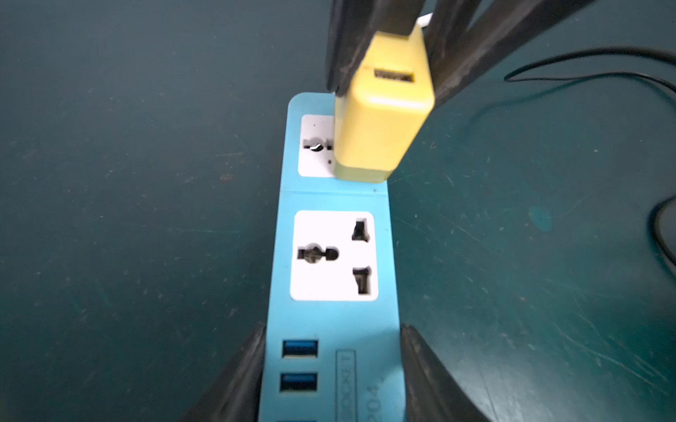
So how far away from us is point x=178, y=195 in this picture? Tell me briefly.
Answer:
Somewhere near 13.3 cm.
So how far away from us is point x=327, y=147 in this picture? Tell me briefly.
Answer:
Somewhere near 10.6 cm.
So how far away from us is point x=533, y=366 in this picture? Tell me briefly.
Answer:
Somewhere near 10.4 cm.
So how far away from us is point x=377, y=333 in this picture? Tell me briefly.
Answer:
Somewhere near 8.1 cm.
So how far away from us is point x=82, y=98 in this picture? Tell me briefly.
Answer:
Somewhere near 15.9 cm.
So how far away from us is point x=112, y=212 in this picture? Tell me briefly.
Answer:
Somewhere near 12.8 cm.
